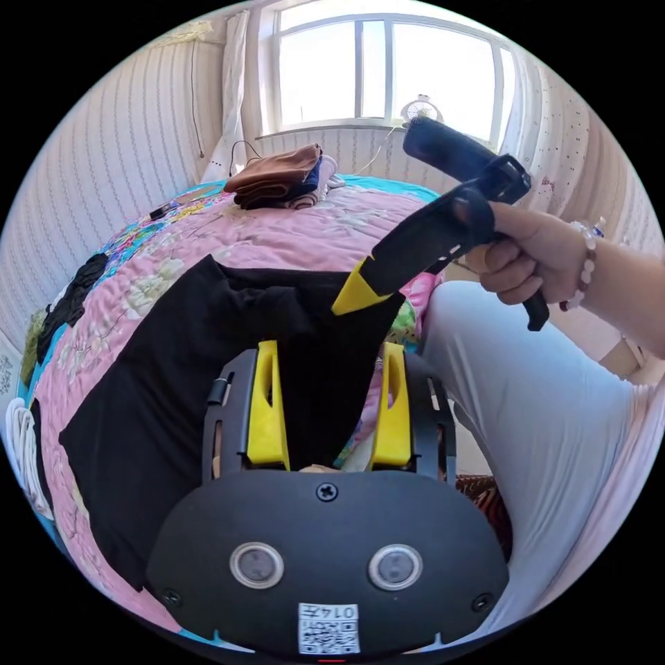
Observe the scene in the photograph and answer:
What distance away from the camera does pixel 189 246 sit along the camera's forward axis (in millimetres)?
409

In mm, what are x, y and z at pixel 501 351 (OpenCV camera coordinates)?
(212, 14, 195)

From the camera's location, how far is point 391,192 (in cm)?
67.0

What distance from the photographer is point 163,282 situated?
33.2 cm

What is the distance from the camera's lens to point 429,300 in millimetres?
325

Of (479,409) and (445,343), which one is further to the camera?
(445,343)

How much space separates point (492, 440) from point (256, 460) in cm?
26.8

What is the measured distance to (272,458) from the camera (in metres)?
0.060

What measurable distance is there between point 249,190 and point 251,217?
0.428 feet

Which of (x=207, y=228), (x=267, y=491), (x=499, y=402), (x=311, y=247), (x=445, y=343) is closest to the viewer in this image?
(x=267, y=491)

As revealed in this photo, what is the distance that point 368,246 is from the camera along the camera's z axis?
1.183 feet

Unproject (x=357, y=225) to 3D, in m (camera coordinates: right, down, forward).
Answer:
(0.053, -0.278, 0.426)

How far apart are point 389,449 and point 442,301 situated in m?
0.306

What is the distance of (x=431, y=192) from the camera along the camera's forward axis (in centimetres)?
70.1

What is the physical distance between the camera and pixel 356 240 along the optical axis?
373mm

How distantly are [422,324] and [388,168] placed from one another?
158.1cm

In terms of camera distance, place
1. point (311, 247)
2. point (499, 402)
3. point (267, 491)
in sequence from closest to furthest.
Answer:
point (267, 491) < point (499, 402) < point (311, 247)

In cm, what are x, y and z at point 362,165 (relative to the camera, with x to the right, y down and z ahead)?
(22.4, -142.1, 120.9)

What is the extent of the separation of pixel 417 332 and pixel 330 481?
0.301 metres

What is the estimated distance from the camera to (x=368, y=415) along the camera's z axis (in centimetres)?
22.9

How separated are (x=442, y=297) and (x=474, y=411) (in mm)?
194

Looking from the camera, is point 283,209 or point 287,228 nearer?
point 287,228
